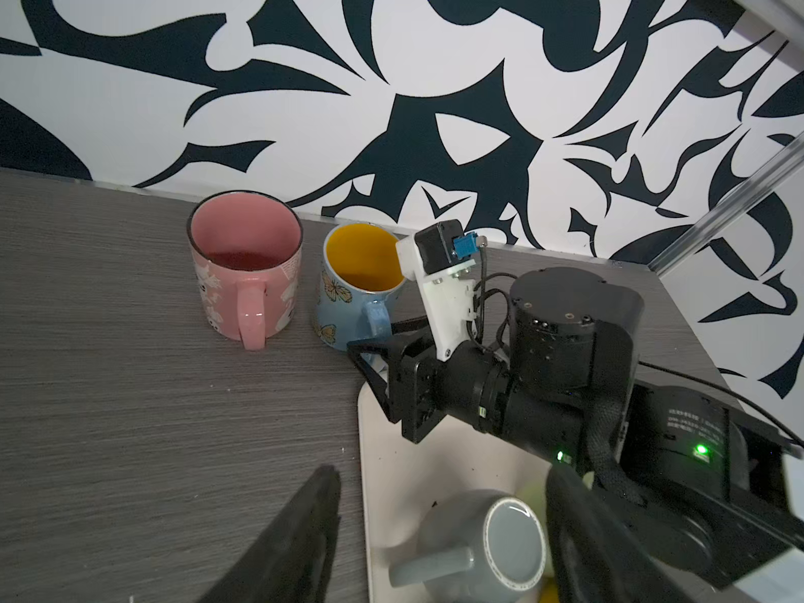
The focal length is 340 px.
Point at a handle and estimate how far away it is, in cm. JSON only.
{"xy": [442, 563], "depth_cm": 24.3}
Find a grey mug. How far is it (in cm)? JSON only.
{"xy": [479, 563], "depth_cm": 23.2}
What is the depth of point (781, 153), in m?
0.64
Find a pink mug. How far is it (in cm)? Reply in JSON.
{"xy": [242, 226], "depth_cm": 32.2}
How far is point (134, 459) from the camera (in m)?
0.27
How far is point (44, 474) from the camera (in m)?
0.24
